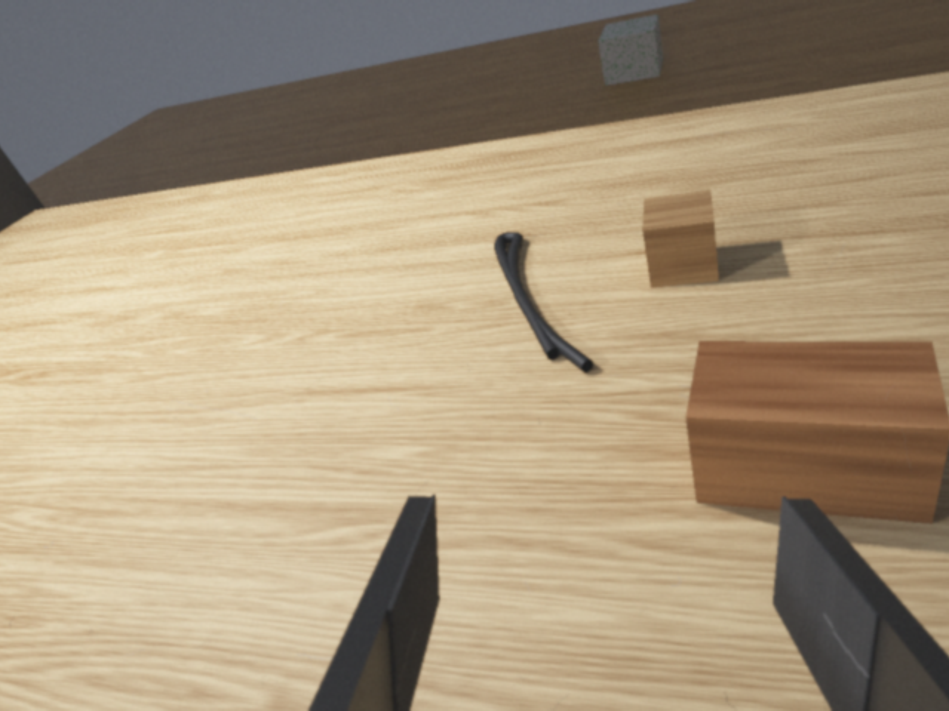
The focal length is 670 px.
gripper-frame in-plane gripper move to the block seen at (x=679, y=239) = 53 mm to the right and 38 mm up
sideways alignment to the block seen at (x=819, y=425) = 68 mm to the right
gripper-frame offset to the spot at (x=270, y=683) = 98 mm to the left, 94 mm down and 80 mm forward
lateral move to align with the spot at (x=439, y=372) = 62 mm to the left
